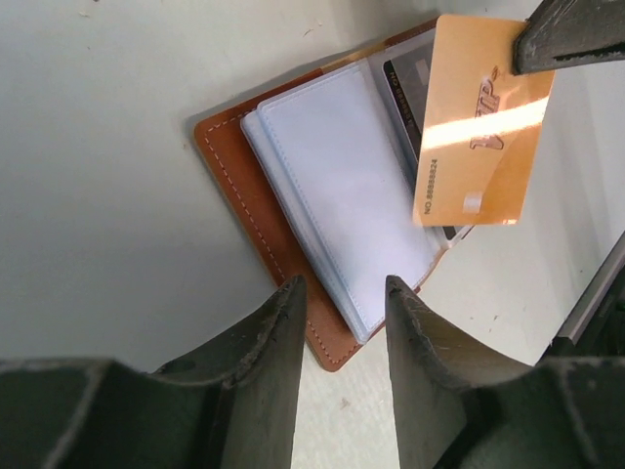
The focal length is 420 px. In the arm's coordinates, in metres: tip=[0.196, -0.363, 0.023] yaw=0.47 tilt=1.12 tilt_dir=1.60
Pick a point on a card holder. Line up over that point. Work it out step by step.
Card holder: at (319, 132)
Spot straight below the gripper: (327, 285)
Error right in the image ≈ -0.005 m
Error up in the image ≈ 0.056 m
Image right, in the arm's axes = (cos(yaw), sin(yaw)) = (cos(0.47), sin(0.47)) = (0.892, 0.453)
Image up, in the arm's axes = (-sin(yaw), cos(yaw)) = (-0.453, 0.892)
Move = error right × image right + error up × image up = -0.005 × (0.892, 0.453) + 0.056 × (-0.453, 0.892) = (-0.030, 0.048) m
Goal = tip + move = (0.196, -0.363) + (-0.030, 0.048) = (0.166, -0.315) m
Length of the move = √((-0.030)² + 0.048²) = 0.057 m
Lined up before moving (within 0.02 m)? 0.057 ≥ 0.02, so no
